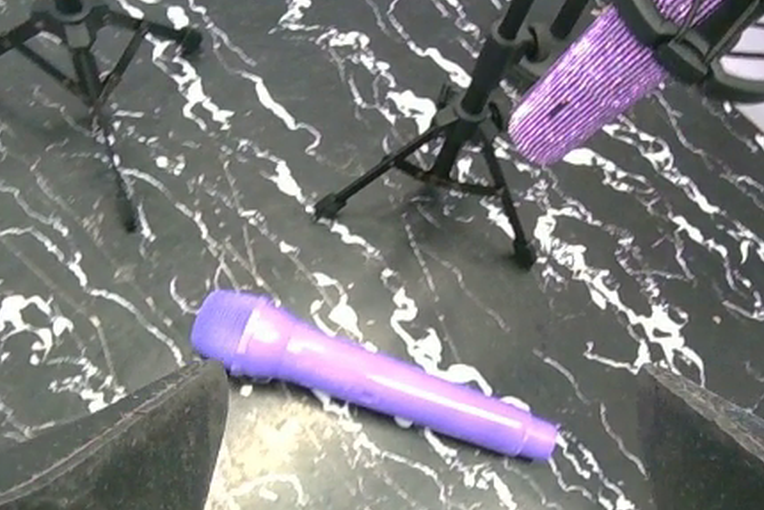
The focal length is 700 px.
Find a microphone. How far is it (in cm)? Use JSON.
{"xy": [244, 333], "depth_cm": 39.8}
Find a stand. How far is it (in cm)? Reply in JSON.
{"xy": [66, 15], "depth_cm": 39.2}
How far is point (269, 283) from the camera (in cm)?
46.4
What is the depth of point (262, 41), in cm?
54.0
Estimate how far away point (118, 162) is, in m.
0.46
